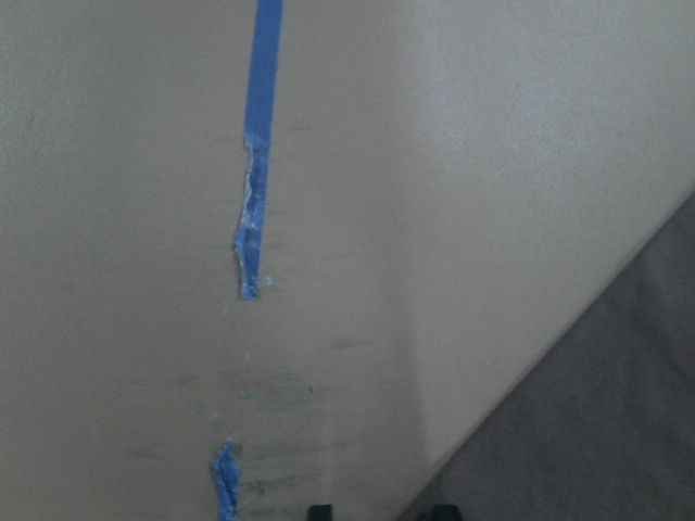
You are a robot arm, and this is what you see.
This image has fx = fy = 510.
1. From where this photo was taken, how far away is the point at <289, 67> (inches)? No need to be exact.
I'd estimate 8in.
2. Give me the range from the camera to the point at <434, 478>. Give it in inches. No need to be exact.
The camera is 6in from the point at <434, 478>.
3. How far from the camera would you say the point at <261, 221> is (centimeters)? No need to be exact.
Maybe 18cm.
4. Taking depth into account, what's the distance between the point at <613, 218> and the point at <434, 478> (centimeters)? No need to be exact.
I'd say 11cm.
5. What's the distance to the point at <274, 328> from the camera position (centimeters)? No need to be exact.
The camera is 17cm from the point at <274, 328>.
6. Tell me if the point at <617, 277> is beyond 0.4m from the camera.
No.
